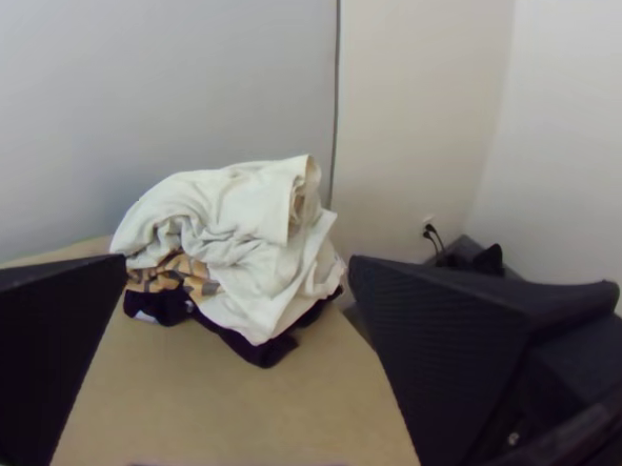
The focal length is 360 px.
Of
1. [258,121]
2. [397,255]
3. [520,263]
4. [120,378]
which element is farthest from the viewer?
[520,263]

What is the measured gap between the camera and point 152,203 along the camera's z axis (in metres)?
0.403

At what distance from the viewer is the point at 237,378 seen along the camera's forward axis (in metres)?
0.414

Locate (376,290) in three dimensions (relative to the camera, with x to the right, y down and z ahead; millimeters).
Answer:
(18, 16, 99)

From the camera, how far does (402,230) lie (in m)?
1.323

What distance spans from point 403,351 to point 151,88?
1.987 ft

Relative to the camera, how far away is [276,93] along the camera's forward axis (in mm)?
695

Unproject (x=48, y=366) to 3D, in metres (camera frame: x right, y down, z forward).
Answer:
(-0.054, 0.032, 0.060)

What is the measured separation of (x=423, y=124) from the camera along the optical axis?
105.9cm

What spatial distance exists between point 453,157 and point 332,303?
0.994m

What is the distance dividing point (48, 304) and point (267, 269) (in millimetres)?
319

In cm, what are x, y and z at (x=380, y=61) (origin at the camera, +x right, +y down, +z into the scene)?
(18.6, -41.1, 81.2)

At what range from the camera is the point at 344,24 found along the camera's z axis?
692mm

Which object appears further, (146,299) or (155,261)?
(146,299)

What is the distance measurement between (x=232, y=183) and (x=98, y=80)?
1.033 ft

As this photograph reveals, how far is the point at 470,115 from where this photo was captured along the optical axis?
122.1 centimetres

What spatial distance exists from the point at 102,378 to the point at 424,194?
1.174 meters

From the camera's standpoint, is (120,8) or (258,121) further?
(258,121)

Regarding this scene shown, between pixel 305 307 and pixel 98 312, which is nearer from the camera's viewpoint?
pixel 98 312

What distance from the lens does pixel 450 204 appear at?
1.482 meters

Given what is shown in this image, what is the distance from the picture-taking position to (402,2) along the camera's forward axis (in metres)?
0.751

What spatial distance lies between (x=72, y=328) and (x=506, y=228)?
5.899 feet

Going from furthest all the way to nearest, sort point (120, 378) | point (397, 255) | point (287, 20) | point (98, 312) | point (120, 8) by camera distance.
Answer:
point (397, 255)
point (287, 20)
point (120, 8)
point (120, 378)
point (98, 312)
